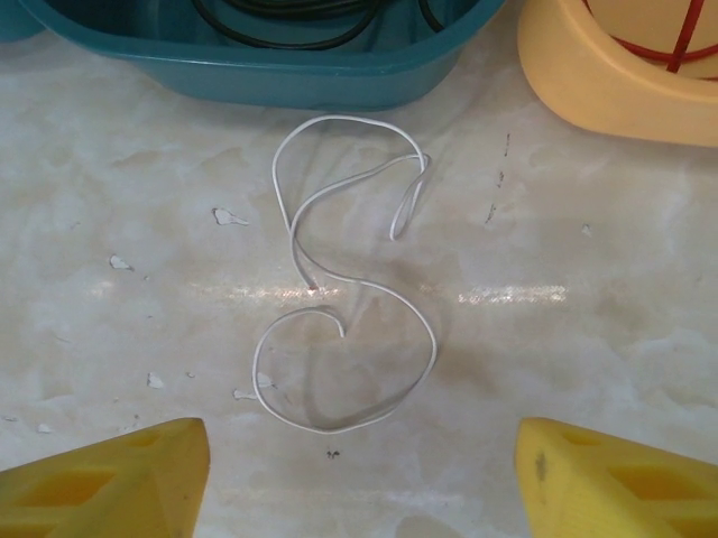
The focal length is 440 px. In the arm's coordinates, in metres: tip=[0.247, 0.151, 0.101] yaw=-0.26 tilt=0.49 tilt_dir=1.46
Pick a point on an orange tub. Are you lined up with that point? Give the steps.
Orange tub: at (585, 79)
Going straight down, the gripper lands at: (377, 365)
Offset right in the picture ≈ 0.068 m
Offset up in the picture ≈ 0.098 m
Picture right, in the arm's axes = (cos(yaw), sin(yaw)) = (cos(-0.26), sin(-0.26)) = (0.966, -0.257)
Picture up, in the arm's axes = (-sin(yaw), cos(yaw)) = (0.257, 0.966)
Move = offset right × picture right + offset up × picture up = 0.068 × (0.966, -0.257) + 0.098 × (0.257, 0.966) = (0.091, 0.077) m
Goal = tip + move = (0.247, 0.151) + (0.091, 0.077) = (0.338, 0.228) m
Distance to move = √(0.091² + 0.077²) = 0.119 m
Lined up (within 0.02 m)? 0.119 ≥ 0.02, so no
